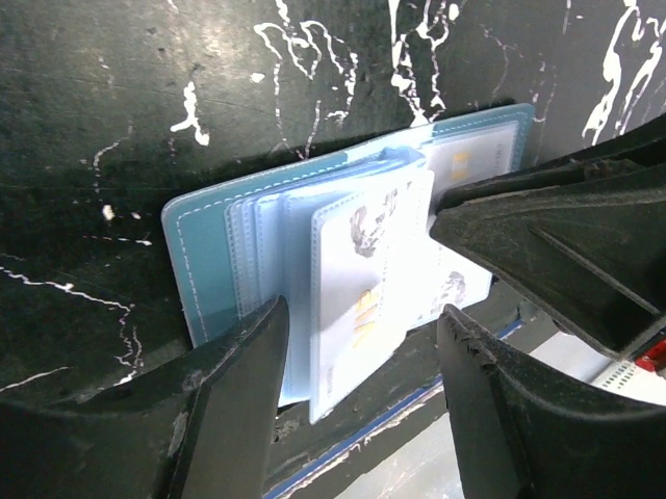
- est. distance pixel (521,379) to pixel (609,245) (cm): 9.0
- pixel (385,377) to pixel (100,251) dist (cm): 18.0
- pixel (502,163) observed depth (cm): 20.4
- pixel (385,377) distance to camera (cm): 25.7
- pixel (149,209) camera range (cm): 12.1
- pixel (521,379) depth (from camera) (cm): 8.0
- depth reading for pixel (344,207) (cm): 14.1
